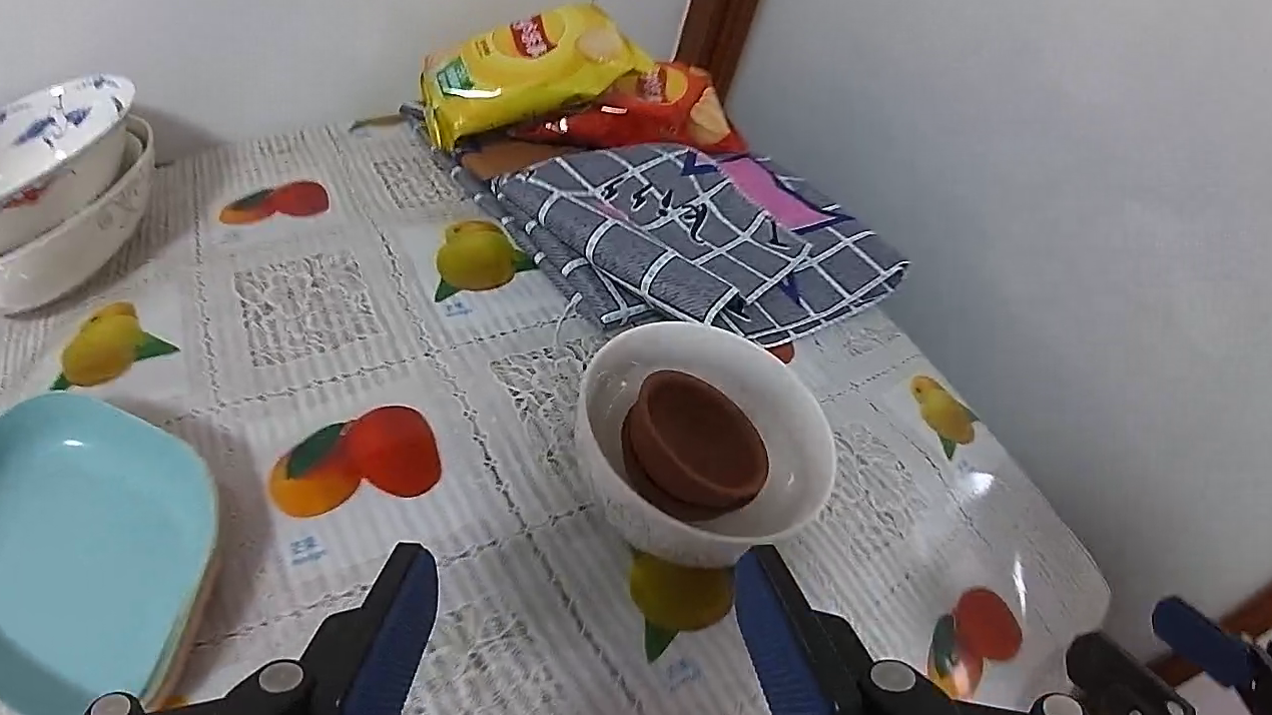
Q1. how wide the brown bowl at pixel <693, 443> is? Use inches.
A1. 2.6 inches

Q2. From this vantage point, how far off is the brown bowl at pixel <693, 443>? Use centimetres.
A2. The camera is 26.5 centimetres from the brown bowl at pixel <693, 443>.

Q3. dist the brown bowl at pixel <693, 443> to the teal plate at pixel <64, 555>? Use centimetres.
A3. approx 29.1 centimetres

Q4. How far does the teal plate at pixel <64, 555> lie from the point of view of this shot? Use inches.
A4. The depth is 7.6 inches.

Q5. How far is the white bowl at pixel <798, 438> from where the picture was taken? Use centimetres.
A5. About 28.8 centimetres from the camera.

